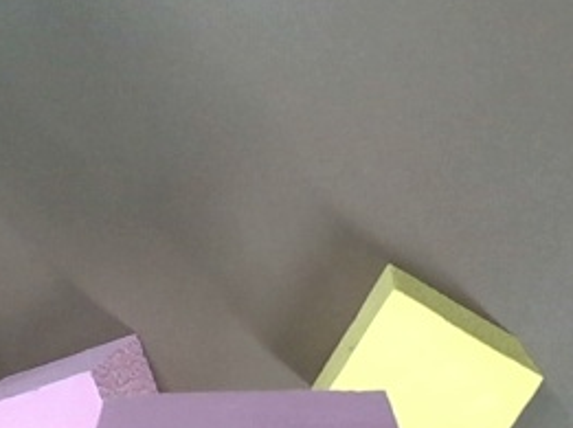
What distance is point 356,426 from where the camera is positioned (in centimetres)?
15.4

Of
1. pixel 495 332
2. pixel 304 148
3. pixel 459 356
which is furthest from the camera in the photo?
pixel 304 148

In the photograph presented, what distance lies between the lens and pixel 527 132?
33.7 centimetres

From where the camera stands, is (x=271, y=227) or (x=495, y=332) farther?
(x=271, y=227)

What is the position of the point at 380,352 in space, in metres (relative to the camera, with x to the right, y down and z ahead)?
(0.032, 0.047, 0.287)

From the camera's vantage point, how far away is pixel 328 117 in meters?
0.345

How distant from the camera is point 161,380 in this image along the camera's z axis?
1.179ft

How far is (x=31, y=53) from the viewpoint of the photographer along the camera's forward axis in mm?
355

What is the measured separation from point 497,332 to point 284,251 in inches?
3.59

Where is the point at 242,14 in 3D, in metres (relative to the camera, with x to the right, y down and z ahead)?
(-0.017, -0.079, 0.345)

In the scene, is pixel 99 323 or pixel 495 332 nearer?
pixel 495 332

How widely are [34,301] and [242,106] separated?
0.122 m

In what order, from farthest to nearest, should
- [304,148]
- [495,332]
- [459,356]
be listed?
1. [304,148]
2. [495,332]
3. [459,356]

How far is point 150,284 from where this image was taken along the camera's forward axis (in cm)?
35.7

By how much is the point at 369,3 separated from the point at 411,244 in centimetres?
9.7

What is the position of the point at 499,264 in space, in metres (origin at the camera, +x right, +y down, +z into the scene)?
(0.086, 0.021, 0.342)

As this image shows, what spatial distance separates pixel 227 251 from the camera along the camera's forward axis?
353 millimetres

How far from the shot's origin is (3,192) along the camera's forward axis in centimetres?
36.0

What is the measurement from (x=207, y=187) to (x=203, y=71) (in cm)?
4.7

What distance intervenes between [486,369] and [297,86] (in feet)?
0.444

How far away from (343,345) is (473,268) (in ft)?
0.204

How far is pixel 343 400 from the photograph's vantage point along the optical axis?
0.165m
